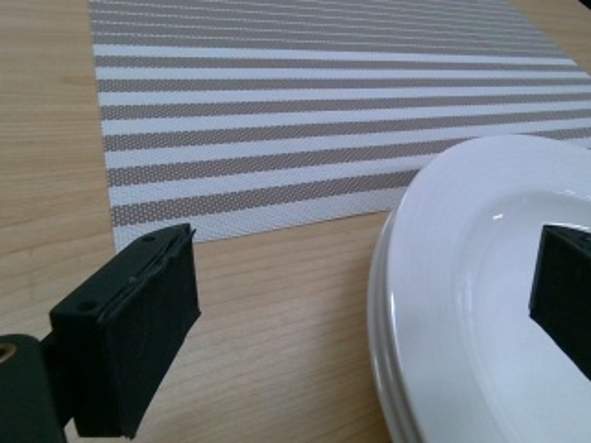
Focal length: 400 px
Work out how far the white plate seen at (492, 240) is from the camera's viewpoint.
Measured from the camera, the white plate seen at (492, 240) is 6.9 inches away.
how far is the white plate seen at (492, 240) from the spot at (434, 161) in real life
The straight-line distance between the spot at (434, 161) and the white plate seen at (492, 240) is 1.9 inches.
Measure how far the spot at (414, 172) and the spot at (253, 119) are from each other.
A straight line from the spot at (414, 172) to the spot at (253, 119) would be 4.0 inches long.
